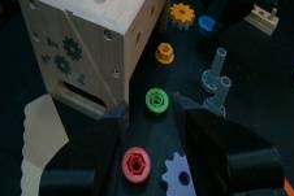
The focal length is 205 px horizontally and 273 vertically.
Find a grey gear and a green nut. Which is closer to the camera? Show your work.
Grey gear: at (176, 179), depth ≈ 21.9 cm
Green nut: at (155, 101), depth ≈ 27.9 cm
Compare the depths: 21.9 < 27.9
Closer to the camera: grey gear
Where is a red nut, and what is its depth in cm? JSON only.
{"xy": [135, 162], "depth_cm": 23.1}
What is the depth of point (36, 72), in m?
0.296
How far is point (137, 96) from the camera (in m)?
0.286
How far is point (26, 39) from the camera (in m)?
0.332
